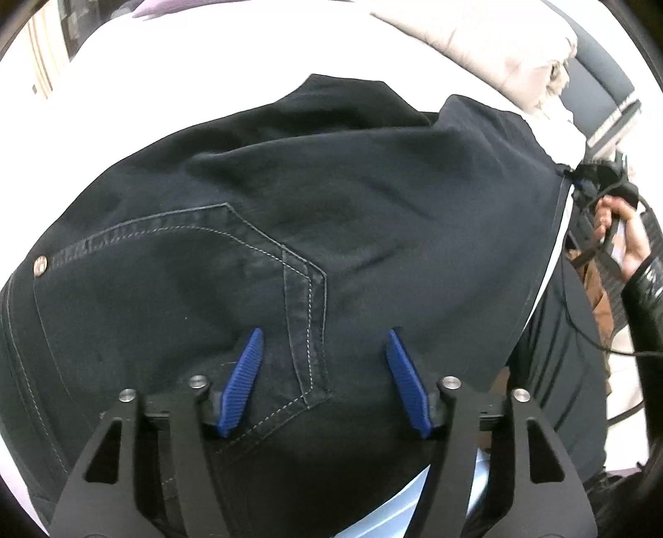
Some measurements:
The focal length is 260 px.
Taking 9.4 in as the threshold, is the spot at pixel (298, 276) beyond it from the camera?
no
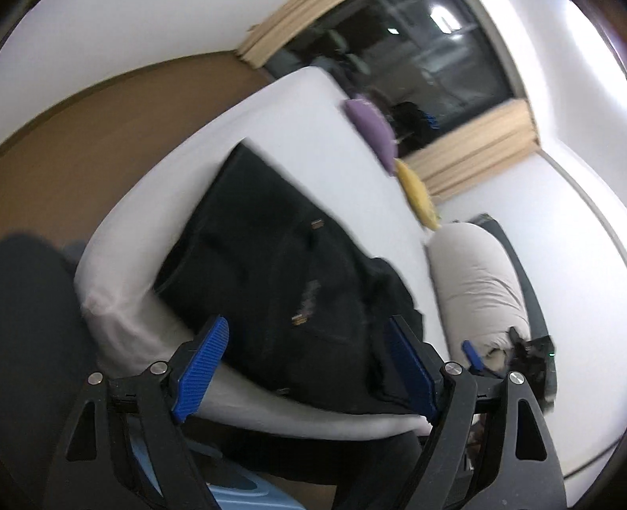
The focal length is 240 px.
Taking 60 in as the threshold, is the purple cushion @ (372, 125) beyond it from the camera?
no
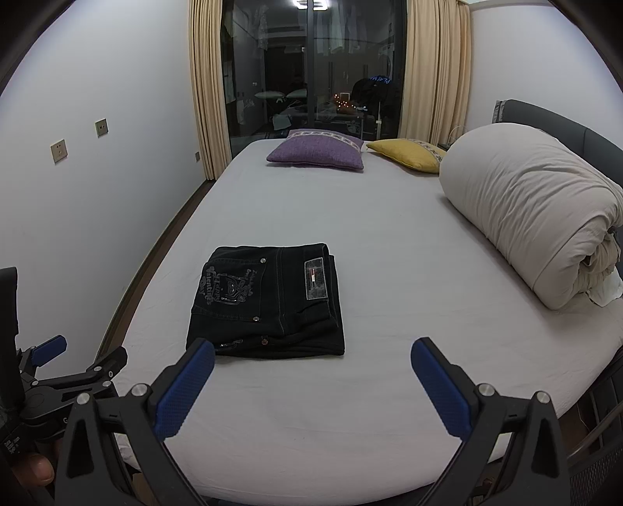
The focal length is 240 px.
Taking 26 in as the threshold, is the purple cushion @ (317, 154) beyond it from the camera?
yes
